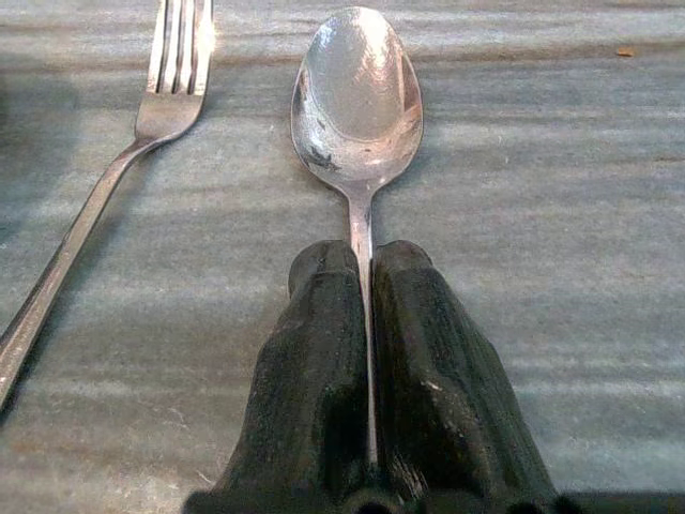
Looking at the spot at column 214, row 111 and the spot at column 115, row 455, what sits nearer the lens is the spot at column 115, row 455.
The distance from the camera to the spot at column 426, row 456 is 6.3 centimeters.
The spot at column 318, row 206 is more remote from the camera than the spot at column 657, row 395 by 3.6 centimeters.
In camera coordinates, the spot at column 504, row 136 has a depth of 13.3 centimeters.
